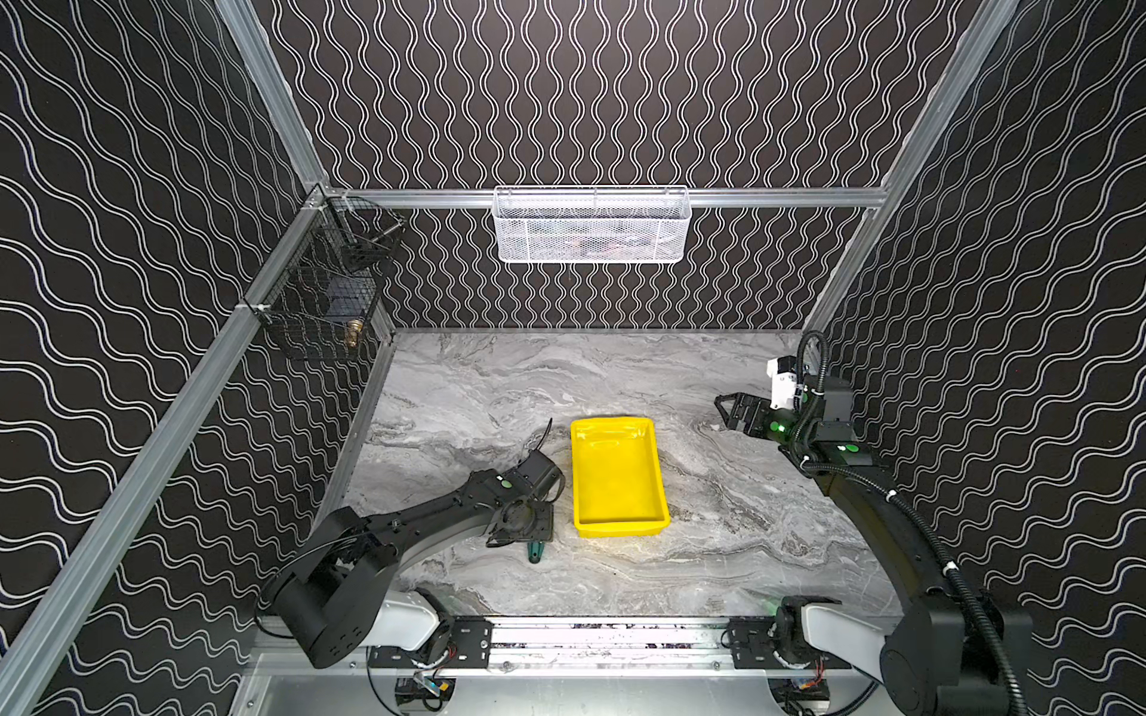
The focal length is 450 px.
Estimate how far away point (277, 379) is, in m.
0.820
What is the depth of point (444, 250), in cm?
108.9
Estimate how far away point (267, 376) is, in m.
0.795
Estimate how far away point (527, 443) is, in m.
1.011
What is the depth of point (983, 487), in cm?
71.8
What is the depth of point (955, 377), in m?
0.776
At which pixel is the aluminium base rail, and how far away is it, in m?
(517, 645), 0.768 m
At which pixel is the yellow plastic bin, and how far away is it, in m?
(618, 480), 0.935 m
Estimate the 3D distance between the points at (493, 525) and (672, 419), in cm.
56.9
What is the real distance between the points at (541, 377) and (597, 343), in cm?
18.8
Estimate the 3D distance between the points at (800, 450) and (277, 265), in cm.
90.7
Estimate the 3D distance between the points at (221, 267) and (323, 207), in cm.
28.1
